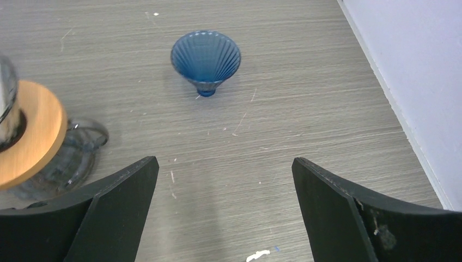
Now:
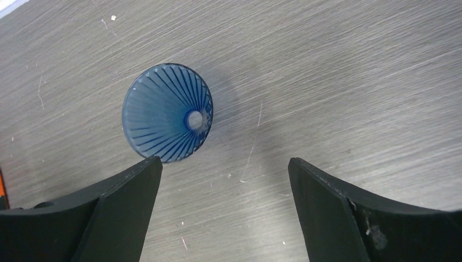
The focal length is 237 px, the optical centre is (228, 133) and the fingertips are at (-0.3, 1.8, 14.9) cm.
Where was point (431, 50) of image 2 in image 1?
[352, 85]
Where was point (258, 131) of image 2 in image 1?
[251, 104]
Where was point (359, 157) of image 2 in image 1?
[315, 132]
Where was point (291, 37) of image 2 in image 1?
[279, 59]
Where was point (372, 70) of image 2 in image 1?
[323, 87]
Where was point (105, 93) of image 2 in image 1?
[132, 55]
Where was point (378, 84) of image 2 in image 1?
[326, 94]
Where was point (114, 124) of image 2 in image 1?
[132, 77]
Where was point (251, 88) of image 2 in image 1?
[250, 79]
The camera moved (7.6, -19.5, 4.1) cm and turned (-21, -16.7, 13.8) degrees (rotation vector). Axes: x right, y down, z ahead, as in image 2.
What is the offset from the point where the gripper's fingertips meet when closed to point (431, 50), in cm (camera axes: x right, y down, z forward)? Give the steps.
In image 1: (352, 85)
Lens distortion: small
Without the rotation = (352, 85) rotated by (21, 16.7, -13.8) degrees = (466, -104)
Shift in y = -104 - 50 = -154 px
Pixels from centre = -104 - 133 = -237 px
Depth = (focal length × move down - pixels from centre × move ahead) / shift = (237 × (-19.5) - (-237) × 4.1) / (-154) = (-4621.5 - (-971.7)) / (-154) = -3649.8 / (-154) = 23.7 cm
Right of the camera ≈ 20.7 cm
Down from the camera ≈ -8.5 cm
Offset = (right, down, depth) - fingertips = (20.7, -8.5, 23.7) - (-0.3, 1.8, 14.9) = (21.0, -10.3, 8.8) cm
Is that point where the fingertips would close? no
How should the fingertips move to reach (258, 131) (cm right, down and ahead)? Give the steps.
In image 1: (251, 104)
Lens distortion: small
Without the rotation = (251, 104) rotated by (21, 16.7, -13.8) degrees = (312, -14)
Shift in y = -14 - 131 = -145 px
Pixels from centre = -14 - 133 = -147 px
Depth = (focal length × move down - pixels from centre × move ahead) / shift = (237 × (-19.5) - (-147) × 4.1) / (-145) = (-4621.5 - (-602.7)) / (-145) = -4018.8 / (-145) = 27.7 cm
Right of the camera = (x - centre x) × depth / focal length = (258 - 228) × 27.7 / 237 = 3.5 cm
Down from the camera = (y - centre y) × depth / focal length = (131 - 133) × 27.7 / 237 = -0.2 cm
Offset = (right, down, depth) - fingertips = (3.5, -0.2, 27.7) - (-0.3, 1.8, 14.9) = (3.8, -2.0, 12.8) cm
Is that point where the fingertips would close? no
